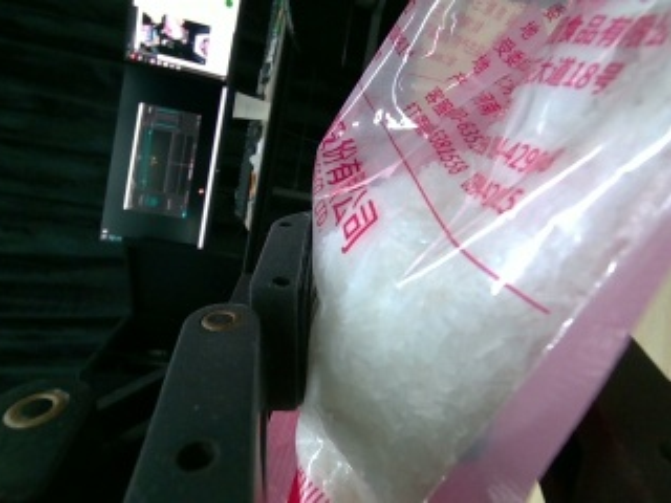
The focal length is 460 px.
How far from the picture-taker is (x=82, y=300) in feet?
6.61

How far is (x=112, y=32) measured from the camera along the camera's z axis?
1.85 metres

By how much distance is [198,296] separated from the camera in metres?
1.70

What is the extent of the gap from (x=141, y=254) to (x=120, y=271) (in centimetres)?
42.5

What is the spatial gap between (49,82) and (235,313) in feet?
7.29

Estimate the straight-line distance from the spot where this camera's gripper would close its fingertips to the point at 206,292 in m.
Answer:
1.66

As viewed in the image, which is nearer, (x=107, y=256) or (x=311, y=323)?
(x=311, y=323)

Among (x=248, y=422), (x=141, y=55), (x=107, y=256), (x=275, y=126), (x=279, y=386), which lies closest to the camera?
(x=248, y=422)

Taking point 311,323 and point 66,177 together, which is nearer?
point 311,323

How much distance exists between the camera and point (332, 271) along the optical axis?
85mm

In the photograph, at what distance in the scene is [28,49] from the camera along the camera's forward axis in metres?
1.82

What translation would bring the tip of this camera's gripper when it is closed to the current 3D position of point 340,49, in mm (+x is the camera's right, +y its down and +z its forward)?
(3, -575, 1161)

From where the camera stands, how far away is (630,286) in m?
0.05

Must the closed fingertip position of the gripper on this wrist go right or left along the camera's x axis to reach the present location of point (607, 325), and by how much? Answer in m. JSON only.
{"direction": "right", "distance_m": 0.020}

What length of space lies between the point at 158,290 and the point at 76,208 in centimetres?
60.4

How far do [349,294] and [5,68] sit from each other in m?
2.30

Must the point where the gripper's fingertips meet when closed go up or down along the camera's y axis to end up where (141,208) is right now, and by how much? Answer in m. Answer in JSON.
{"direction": "up", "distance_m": 0.160}

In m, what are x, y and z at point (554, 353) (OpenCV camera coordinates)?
(0.026, 0.012, 0.054)

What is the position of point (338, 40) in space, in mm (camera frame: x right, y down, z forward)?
(9, -584, 1258)

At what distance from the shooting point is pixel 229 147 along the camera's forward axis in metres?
1.59

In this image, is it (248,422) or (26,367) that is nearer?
(248,422)

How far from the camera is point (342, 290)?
0.08 m

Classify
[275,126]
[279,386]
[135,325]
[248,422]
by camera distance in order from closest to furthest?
[248,422] → [279,386] → [275,126] → [135,325]

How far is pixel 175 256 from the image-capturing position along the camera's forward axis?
166.5 centimetres

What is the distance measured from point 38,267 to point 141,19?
113.3 cm

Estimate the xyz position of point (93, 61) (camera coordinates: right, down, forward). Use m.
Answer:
(-0.983, -0.771, 1.859)

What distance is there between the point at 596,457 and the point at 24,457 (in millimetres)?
66
